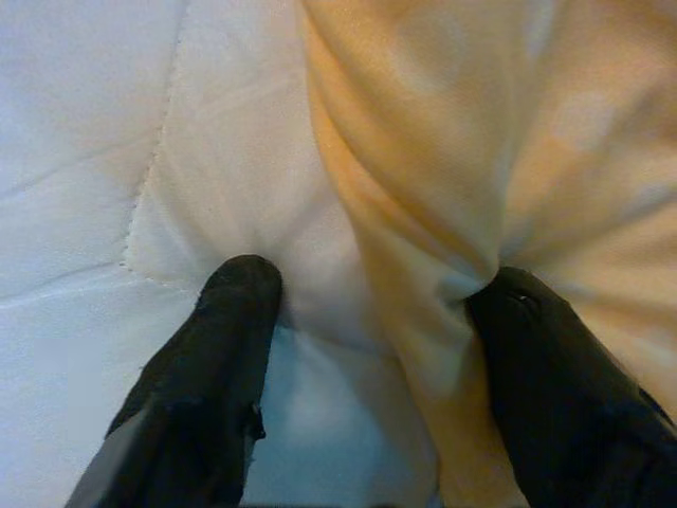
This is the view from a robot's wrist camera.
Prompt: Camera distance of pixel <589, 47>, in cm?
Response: 8.0 centimeters.

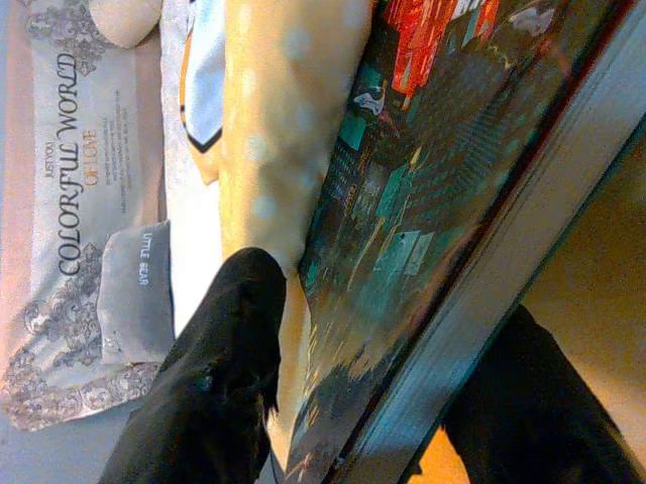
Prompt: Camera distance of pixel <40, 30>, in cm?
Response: 108.5 centimeters.

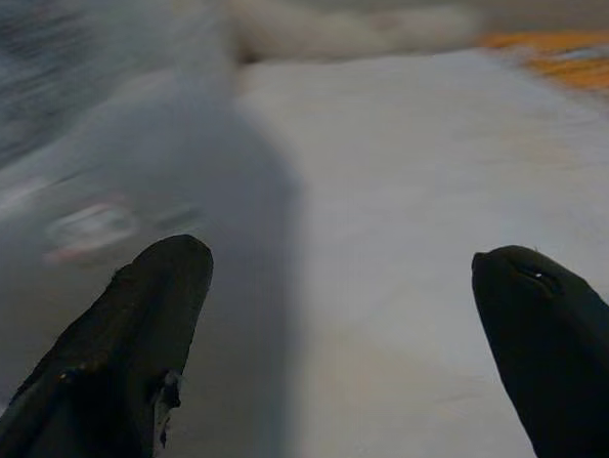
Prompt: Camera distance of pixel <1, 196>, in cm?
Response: 20.3 centimeters.

